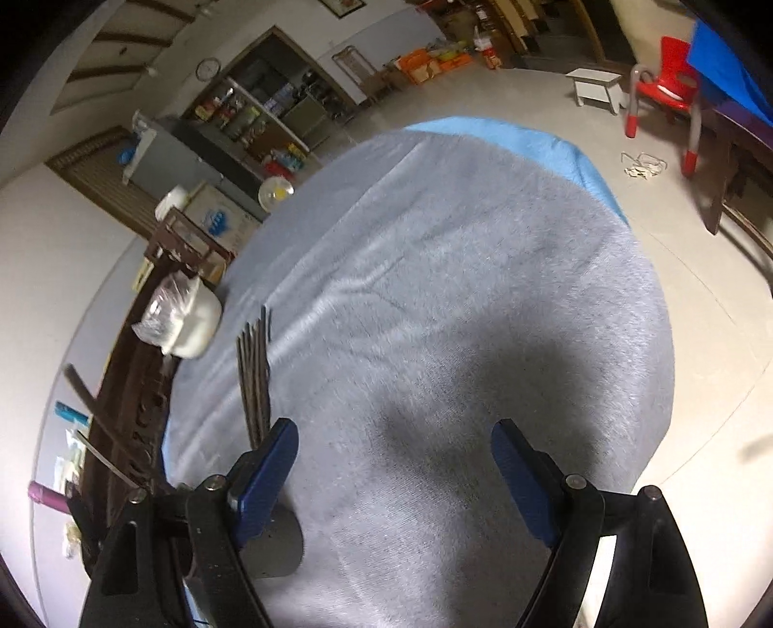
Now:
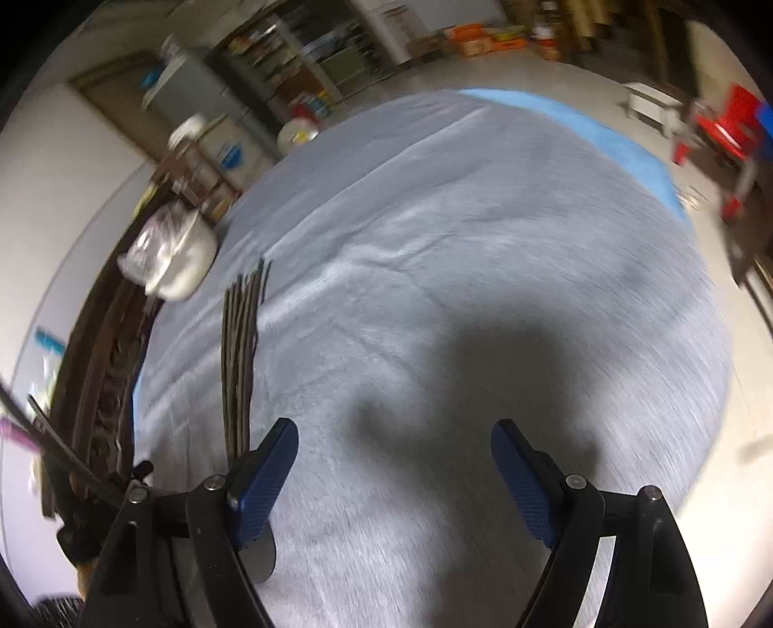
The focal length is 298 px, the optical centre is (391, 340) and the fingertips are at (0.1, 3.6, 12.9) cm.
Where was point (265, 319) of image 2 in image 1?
[273, 354]
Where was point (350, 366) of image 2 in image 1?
[343, 371]
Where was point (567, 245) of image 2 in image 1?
[494, 240]
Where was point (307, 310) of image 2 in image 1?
[306, 338]
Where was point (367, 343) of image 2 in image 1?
[354, 351]
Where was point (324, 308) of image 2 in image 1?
[318, 334]
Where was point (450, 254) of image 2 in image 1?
[407, 271]
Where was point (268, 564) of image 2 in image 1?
[296, 554]
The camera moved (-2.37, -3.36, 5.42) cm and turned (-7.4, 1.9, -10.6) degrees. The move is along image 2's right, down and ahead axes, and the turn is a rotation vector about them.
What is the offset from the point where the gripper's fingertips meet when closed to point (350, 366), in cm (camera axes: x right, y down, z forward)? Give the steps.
Match in image 1: (343, 371)
Lens distortion: small
With the camera's turn undone = (343, 371) rotated by (7.4, -1.9, 10.6) degrees = (332, 322)
Disparity in y = 322 - 366 = -44 px
Pixels from centre = 322 - 340 = -18 px
Depth = (focal length · move down - pixels from centre · move ahead) / disparity = (298 · (-3.36) - (-18) · 5.42) / (-44) = (-1001.28 - (-97.56)) / (-44) = -903.72 / (-44) = 20.5 cm
Right of the camera = (x - centre x) · depth / focal length = (350 - 391) · 20.5 / 298 = -2.8 cm
Down from the camera = (y - centre y) · depth / focal length = (366 - 340) · 20.5 / 298 = 1.8 cm
From the fingertips = (right, down, depth) - fingertips = (-2.8, 1.8, 20.5) - (0.1, 3.6, 12.9) = (-2.9, -1.8, 7.6) cm
If I closed now, would that point be between the fingertips? no
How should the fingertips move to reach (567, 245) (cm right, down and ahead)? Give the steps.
Match in image 1: (494, 240)
Lens distortion: too large to triangulate
Depth ≈ 16.8 cm
Right of the camera ≈ 11.9 cm
Down from the camera ≈ -6.5 cm
From the fingertips = (right, down, depth) - fingertips = (11.9, -6.5, 16.8) - (0.1, 3.6, 12.9) = (11.8, -10.1, 3.9) cm
If I closed now, would that point be between the fingertips? no
